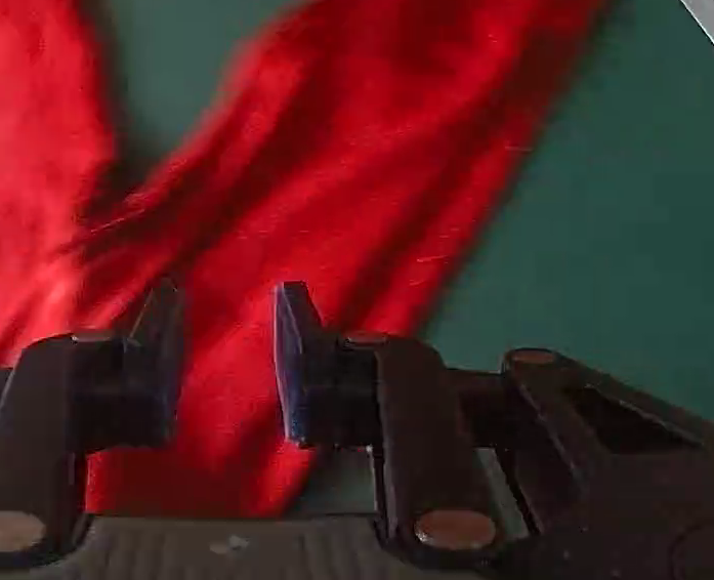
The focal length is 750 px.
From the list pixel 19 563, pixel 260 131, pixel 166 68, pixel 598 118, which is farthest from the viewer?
pixel 166 68

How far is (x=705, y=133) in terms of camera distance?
8.04 inches

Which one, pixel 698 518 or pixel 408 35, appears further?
pixel 408 35

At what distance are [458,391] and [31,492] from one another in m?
0.05

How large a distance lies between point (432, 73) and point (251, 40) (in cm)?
10.4

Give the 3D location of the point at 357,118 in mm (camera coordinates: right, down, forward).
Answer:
(0, -56, 249)

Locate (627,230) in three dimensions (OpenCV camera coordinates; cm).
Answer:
(7.7, -1.4, 20.9)

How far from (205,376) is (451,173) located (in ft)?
0.34

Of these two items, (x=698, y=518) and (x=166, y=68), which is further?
(x=166, y=68)

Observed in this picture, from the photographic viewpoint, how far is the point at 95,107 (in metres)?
0.34

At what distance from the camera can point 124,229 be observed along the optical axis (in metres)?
0.28

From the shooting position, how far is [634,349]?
198 millimetres

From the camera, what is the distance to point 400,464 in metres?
0.07

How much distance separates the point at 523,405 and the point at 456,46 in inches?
7.14

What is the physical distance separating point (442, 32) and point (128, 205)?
0.14 metres

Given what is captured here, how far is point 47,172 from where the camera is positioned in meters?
0.34

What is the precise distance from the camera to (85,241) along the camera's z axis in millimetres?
282

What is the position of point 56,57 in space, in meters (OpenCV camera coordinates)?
(-0.160, -0.122, 0.375)

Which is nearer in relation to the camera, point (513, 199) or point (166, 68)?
point (513, 199)

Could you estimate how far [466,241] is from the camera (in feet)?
0.76

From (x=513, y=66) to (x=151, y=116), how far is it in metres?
0.17

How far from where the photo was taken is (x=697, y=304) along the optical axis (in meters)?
0.19

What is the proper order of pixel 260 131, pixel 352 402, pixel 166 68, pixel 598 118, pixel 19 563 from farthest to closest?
1. pixel 166 68
2. pixel 260 131
3. pixel 598 118
4. pixel 352 402
5. pixel 19 563
